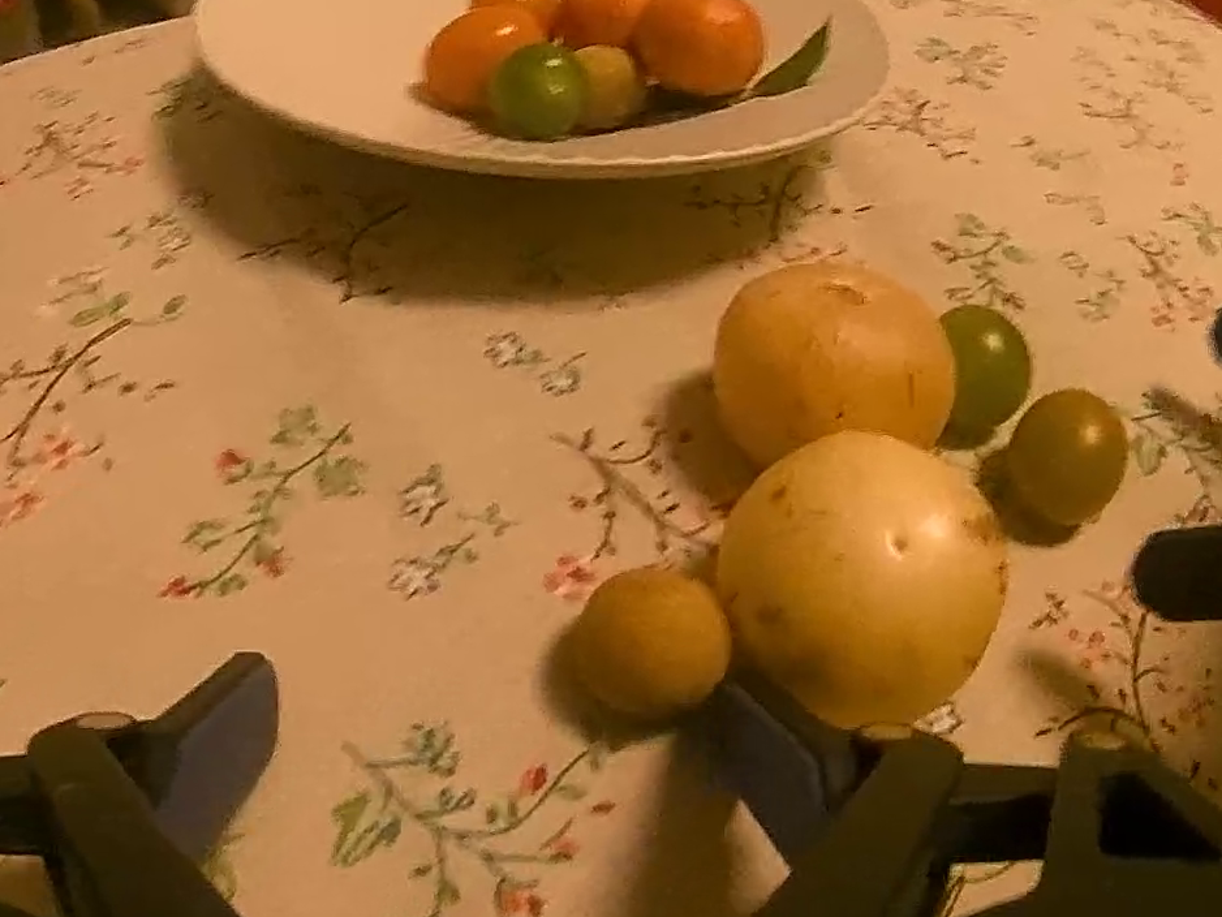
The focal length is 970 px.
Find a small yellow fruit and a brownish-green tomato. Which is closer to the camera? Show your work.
Small yellow fruit: at (653, 631), depth: about 15.1 cm
Brownish-green tomato: at (1065, 460), depth: about 18.3 cm
Compare the depths: 15.1 < 18.3
Closer to the camera: small yellow fruit
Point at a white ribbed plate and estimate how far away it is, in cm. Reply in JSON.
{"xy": [319, 25], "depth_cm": 28.8}
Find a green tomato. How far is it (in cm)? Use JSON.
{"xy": [537, 89], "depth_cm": 24.8}
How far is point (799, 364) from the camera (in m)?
0.17
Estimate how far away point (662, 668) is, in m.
0.15
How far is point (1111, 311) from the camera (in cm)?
23.7
